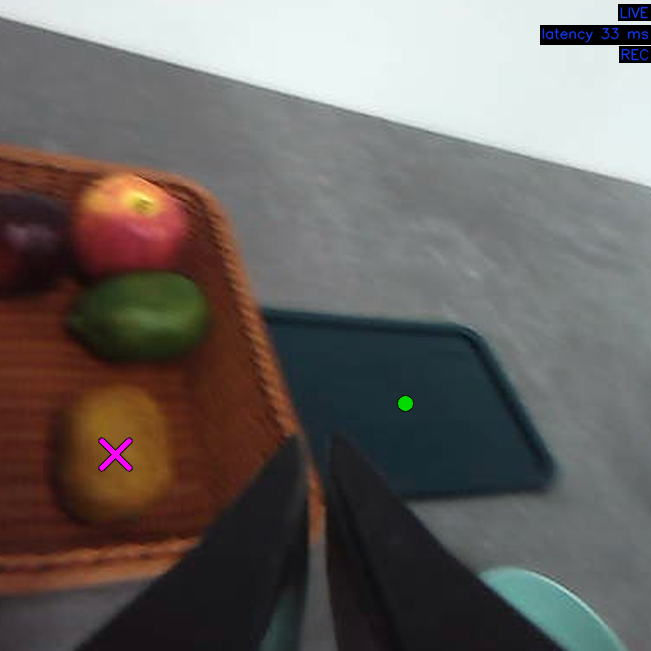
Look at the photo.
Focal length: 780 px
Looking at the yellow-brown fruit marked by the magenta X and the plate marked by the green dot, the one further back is the plate.
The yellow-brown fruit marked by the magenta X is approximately 2.3 inches in width.
